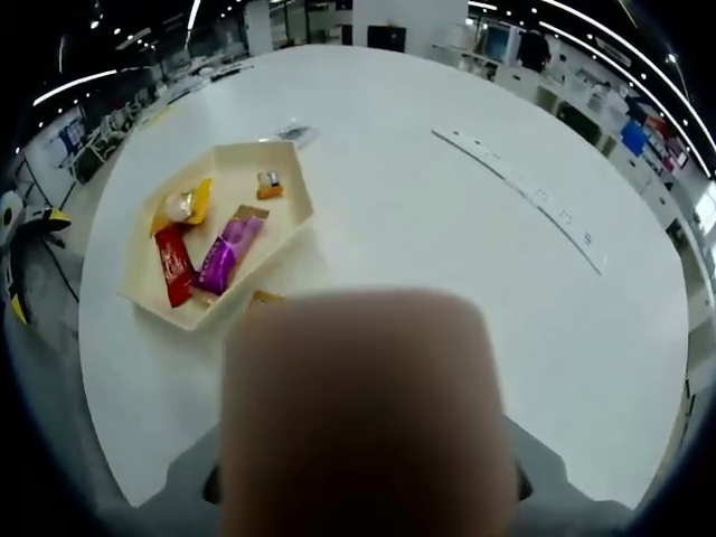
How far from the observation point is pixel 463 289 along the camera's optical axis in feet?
0.534

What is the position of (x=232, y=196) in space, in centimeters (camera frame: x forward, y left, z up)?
(20.6, 13.3, 6.9)

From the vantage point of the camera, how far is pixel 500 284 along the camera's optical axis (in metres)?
0.165

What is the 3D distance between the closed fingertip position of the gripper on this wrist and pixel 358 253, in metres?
0.082

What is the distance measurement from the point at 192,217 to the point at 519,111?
0.689 meters

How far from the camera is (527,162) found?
0.265m

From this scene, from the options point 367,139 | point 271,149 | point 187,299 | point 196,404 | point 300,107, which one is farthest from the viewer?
point 300,107

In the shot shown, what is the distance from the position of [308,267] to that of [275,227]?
4.6cm

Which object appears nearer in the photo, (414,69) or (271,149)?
(271,149)

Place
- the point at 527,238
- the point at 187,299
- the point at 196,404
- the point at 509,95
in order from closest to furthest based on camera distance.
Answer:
the point at 196,404, the point at 187,299, the point at 527,238, the point at 509,95

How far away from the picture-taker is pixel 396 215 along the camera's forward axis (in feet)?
0.650

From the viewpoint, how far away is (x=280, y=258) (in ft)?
0.568

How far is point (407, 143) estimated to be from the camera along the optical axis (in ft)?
0.866

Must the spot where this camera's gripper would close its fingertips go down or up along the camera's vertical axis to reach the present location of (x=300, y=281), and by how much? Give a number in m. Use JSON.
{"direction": "up", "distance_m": 0.043}

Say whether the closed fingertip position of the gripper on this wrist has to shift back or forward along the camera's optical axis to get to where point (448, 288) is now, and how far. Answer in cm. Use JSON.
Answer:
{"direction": "forward", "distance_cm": 3.1}

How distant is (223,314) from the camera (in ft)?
0.486

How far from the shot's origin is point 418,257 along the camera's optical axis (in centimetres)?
17.6

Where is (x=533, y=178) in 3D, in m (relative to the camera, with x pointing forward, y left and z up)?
(0.245, -0.228, 0.116)

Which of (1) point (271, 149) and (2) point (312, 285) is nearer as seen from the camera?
(2) point (312, 285)

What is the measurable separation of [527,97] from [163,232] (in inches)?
89.30

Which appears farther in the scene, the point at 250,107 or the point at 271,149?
the point at 250,107

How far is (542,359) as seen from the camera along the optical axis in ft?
0.431

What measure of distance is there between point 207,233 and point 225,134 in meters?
0.233

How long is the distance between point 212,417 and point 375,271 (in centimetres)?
16.0

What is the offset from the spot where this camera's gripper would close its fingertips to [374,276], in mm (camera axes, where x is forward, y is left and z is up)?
(35, 4, 47)

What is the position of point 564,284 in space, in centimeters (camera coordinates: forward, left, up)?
(16.4, -19.0, -1.9)

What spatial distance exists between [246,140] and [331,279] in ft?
0.866
